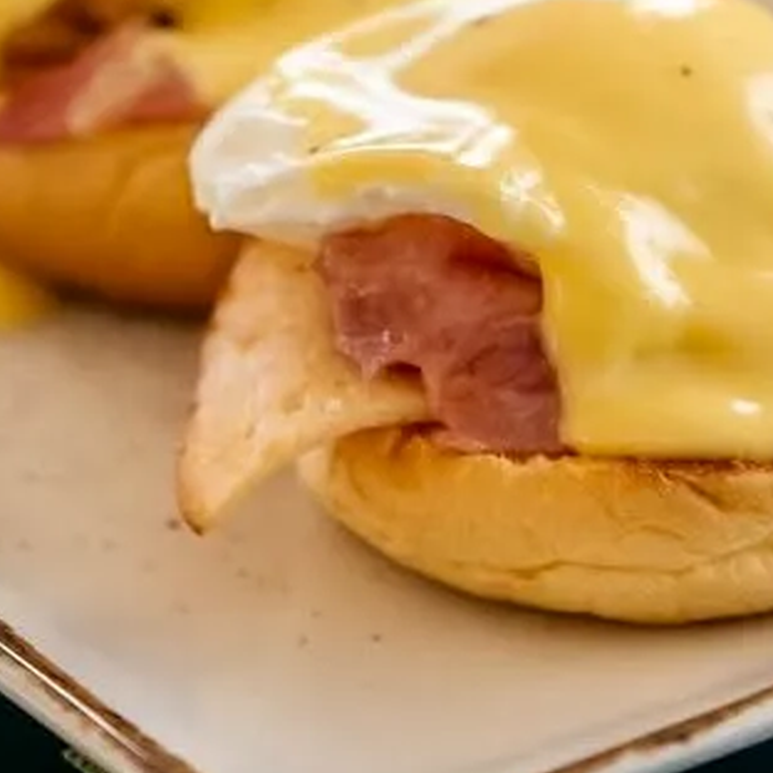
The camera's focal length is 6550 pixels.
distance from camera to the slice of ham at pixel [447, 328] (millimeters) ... 718
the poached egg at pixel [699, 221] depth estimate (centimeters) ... 71.9
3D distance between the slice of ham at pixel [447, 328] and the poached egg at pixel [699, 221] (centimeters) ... 3.0
